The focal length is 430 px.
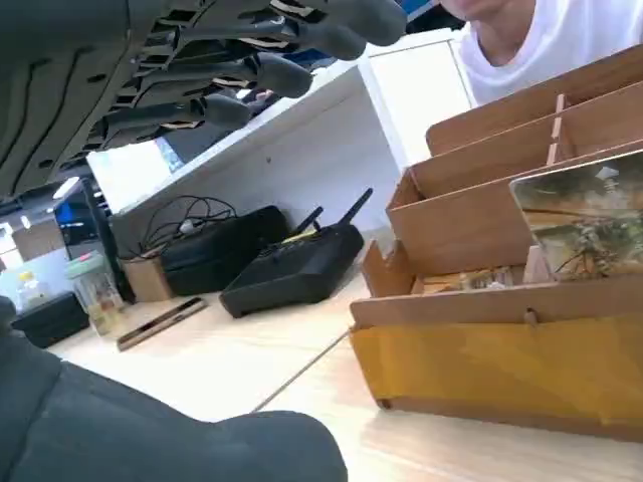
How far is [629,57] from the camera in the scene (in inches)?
9.68

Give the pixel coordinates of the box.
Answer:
(555, 373)

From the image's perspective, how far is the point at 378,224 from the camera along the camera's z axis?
731 mm

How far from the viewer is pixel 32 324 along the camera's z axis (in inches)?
37.81

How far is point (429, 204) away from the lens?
271 millimetres

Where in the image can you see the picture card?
(625, 206)
